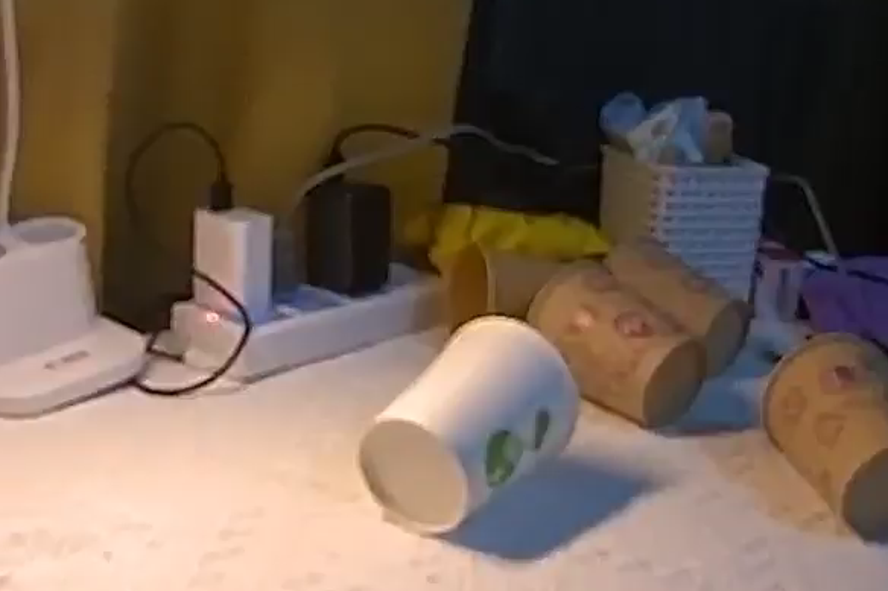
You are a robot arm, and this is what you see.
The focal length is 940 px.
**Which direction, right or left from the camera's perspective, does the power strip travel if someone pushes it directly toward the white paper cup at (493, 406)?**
right

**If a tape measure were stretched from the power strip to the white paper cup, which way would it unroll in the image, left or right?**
right

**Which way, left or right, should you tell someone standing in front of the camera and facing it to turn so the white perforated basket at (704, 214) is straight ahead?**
left

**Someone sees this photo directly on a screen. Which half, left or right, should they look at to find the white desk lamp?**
left

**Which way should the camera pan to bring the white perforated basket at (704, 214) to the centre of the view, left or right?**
right

